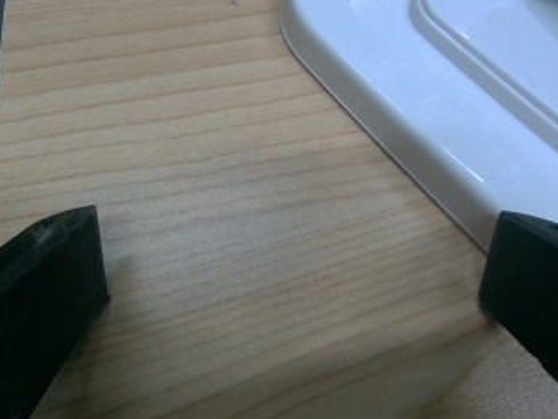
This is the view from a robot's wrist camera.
Operator: The point at (496, 230) or the white lid at (450, 111): which one is farther away from the camera?
Robot: white lid at (450, 111)
Operator: Estimate the camera's range to the point at (93, 398). Answer in mm. Number only.
Robot: 88
Operator: am i right that the point at (15, 332) is further from camera than the point at (533, 88)
Robot: No.
Operator: Find the depth of the point at (47, 209). Answer in mm. Number only.
Robot: 106
Operator: Compute the depth of the point at (116, 141) in camera coordinates. Answer in mm. Number only.
Robot: 117
Operator: So how far is the white lid at (450, 111) from the point at (47, 209)? Answer in mm. Number only.
Robot: 118
